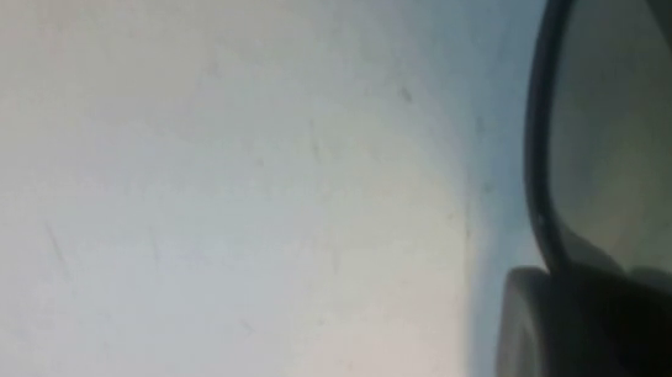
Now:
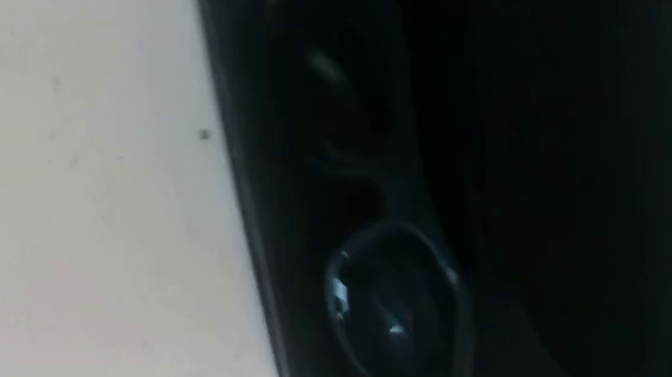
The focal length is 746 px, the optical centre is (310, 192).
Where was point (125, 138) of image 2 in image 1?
out of view
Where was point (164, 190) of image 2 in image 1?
out of view
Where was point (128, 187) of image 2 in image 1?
out of view
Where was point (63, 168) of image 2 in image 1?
out of view
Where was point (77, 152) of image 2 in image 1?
out of view
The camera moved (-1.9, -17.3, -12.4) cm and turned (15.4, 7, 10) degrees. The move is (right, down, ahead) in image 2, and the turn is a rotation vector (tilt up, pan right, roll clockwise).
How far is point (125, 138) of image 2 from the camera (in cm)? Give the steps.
Same point in image 1: out of view, so can't triangulate
Estimated depth: about 22.4 cm
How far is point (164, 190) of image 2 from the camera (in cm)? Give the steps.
Same point in image 1: out of view, so can't triangulate
Estimated depth: about 22.6 cm
